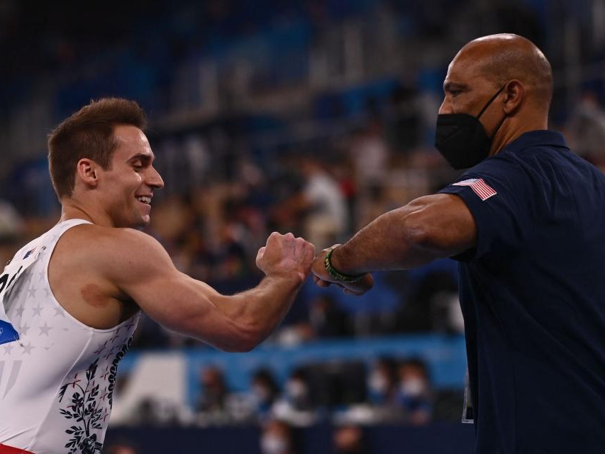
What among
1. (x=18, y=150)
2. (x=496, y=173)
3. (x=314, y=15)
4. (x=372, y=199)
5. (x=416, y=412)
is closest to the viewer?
(x=496, y=173)

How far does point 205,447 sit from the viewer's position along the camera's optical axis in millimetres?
8745

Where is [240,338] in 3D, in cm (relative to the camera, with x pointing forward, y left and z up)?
(368, 23, -42)

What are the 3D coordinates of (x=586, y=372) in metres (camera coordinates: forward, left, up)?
(3.38, -0.98, -0.50)

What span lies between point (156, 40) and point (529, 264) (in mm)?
21897

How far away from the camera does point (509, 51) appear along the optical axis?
3.69 metres

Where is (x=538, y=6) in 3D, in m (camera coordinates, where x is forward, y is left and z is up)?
(14.61, -3.52, 3.28)

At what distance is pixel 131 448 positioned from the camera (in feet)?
28.8

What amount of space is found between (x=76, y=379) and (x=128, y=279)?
1.36ft

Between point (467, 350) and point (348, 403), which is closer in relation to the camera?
point (467, 350)

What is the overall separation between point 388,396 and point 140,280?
6.33 meters

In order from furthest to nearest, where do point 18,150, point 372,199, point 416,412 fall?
point 18,150, point 372,199, point 416,412

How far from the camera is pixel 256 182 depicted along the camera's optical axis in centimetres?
1484

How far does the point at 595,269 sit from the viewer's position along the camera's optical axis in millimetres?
3482

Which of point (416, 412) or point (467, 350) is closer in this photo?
point (467, 350)

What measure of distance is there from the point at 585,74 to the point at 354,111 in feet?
16.9

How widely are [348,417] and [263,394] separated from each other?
1261 mm

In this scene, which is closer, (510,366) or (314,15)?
(510,366)

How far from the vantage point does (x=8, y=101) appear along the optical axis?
2555 cm

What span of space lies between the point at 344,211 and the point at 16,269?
916cm

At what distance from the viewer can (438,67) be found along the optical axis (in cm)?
1518

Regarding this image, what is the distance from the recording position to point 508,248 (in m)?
3.33

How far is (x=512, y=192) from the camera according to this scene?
3330 mm
